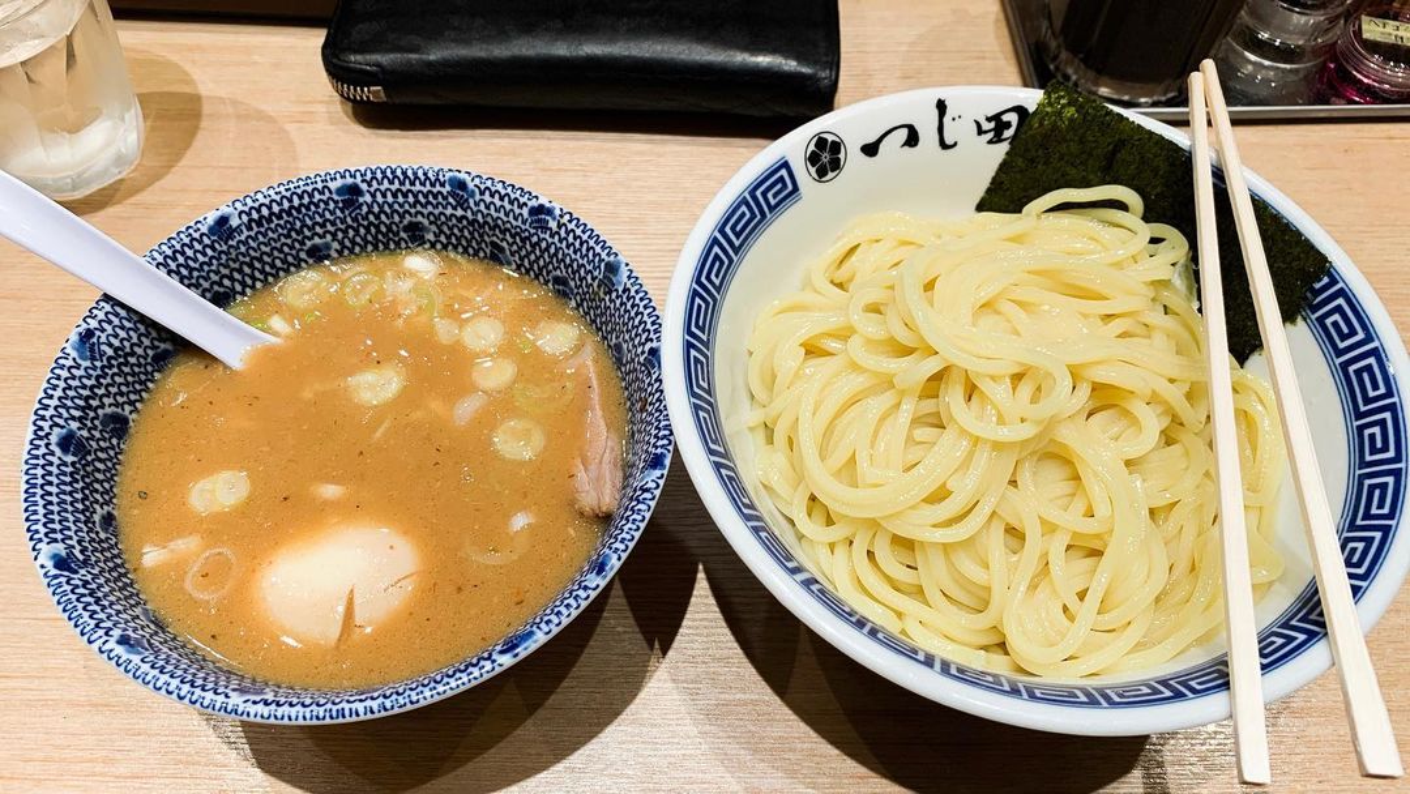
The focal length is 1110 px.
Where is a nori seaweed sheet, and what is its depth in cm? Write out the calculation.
Location: (1163, 191)
Opposite edges: (1025, 123), (1307, 289)
Size in the image = √((1307 − 1025)² + (289 − 123)²) = 327 px
Real size ≈ 9.9 cm
Depth = focal length × real size ÷ size in the image = 1110 × 9.9 ÷ 327 = 33.6 cm
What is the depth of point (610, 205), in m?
0.42
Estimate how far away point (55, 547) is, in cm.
26.1
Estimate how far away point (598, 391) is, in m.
0.32
